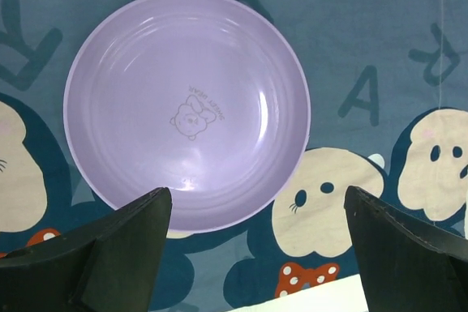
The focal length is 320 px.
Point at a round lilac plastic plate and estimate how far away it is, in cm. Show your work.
Position in the image: (186, 91)
Edge pixels: (72, 65), (301, 152)
Size in the image = sqrt((301 - 72)**2 + (152 - 65)**2) = 245 px
True size ~ 19.7 cm
Distance = focal length * true size / size in the image = 320 * 19.7 / 245 = 25.7 cm
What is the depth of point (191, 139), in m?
0.28
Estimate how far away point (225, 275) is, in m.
0.33
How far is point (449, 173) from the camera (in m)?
0.38
